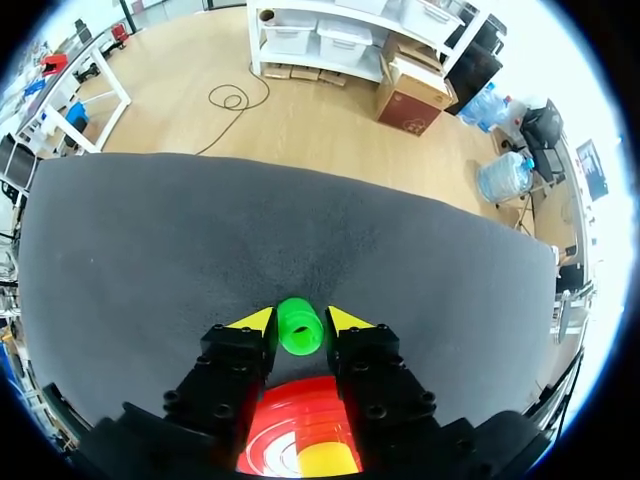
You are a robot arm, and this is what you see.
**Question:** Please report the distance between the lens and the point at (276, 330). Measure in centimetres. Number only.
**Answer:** 10.3

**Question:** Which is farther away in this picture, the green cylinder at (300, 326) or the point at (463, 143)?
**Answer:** point at (463, 143)

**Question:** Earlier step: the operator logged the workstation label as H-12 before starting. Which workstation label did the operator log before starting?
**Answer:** The operator logged the workstation label H-12.

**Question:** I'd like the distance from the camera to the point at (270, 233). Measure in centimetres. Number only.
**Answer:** 16.2

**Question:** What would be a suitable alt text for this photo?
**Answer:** A wide-angle wrist-camera view shows a gripper with a green object between its yellow-tipped jaws above a dark table.

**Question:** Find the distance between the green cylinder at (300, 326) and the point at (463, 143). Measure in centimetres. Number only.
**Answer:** 173.9

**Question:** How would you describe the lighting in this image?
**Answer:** Bright, with overexposed areas near the right edge

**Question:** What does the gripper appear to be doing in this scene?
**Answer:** It appears to be gripping or lining up with a small green object over a dark table.

